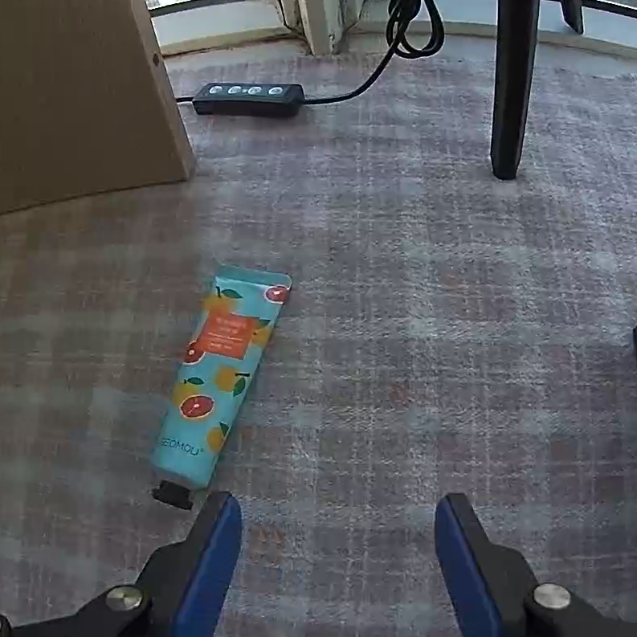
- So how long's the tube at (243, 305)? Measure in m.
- approximately 0.114 metres
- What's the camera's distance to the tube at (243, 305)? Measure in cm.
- approximately 22.2 centimetres
